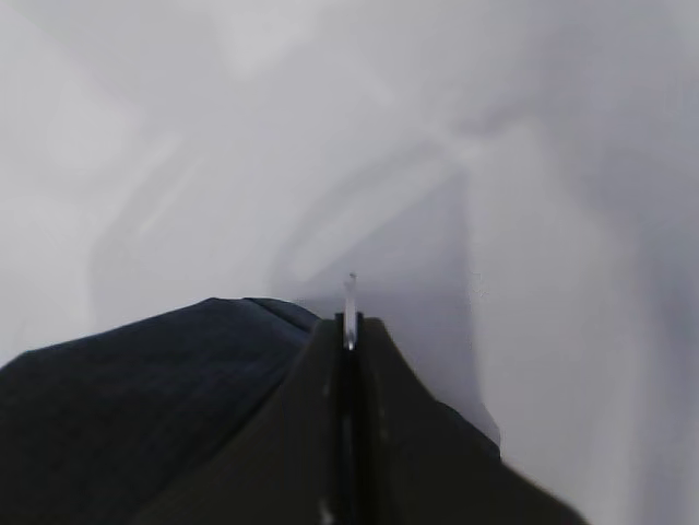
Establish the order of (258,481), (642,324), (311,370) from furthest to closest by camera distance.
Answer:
(642,324), (311,370), (258,481)

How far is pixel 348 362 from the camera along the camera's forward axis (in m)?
0.108

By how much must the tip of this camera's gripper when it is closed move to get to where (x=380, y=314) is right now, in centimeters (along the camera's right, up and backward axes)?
(1.5, -0.9, -13.3)

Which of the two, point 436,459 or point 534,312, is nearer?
point 436,459

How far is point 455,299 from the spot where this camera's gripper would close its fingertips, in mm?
130

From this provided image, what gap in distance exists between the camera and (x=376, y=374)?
0.092 metres

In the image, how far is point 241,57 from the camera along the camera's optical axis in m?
0.305

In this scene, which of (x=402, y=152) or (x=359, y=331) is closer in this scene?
(x=359, y=331)

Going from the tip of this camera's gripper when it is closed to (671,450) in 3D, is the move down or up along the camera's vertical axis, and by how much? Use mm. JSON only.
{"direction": "down", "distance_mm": 53}

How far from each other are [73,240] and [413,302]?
0.210 meters

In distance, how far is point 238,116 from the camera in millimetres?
299

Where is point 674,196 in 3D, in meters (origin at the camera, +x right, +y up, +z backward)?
(0.131, 0.019, -0.219)

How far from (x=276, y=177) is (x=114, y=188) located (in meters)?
0.107

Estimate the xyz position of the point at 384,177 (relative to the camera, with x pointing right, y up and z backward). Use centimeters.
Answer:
(1.6, 3.2, -26.4)

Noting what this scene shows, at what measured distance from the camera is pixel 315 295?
0.871ft

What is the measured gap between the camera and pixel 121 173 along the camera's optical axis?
0.319m

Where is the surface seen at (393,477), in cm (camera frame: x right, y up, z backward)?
(0.5, -2.8, -6.4)

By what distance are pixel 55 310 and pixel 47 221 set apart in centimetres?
5.6

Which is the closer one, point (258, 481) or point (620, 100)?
point (258, 481)

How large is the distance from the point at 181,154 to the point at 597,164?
0.712 ft

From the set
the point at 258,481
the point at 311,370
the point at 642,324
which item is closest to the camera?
the point at 258,481

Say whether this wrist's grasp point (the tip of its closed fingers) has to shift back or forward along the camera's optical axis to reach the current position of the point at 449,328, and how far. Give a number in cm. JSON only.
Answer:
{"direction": "forward", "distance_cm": 12.0}

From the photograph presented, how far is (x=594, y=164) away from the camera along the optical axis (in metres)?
0.232

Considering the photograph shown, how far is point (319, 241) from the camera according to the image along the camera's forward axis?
270 millimetres

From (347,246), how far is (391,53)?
10.1 centimetres

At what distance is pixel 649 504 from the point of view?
20.6 cm

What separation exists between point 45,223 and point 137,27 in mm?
133
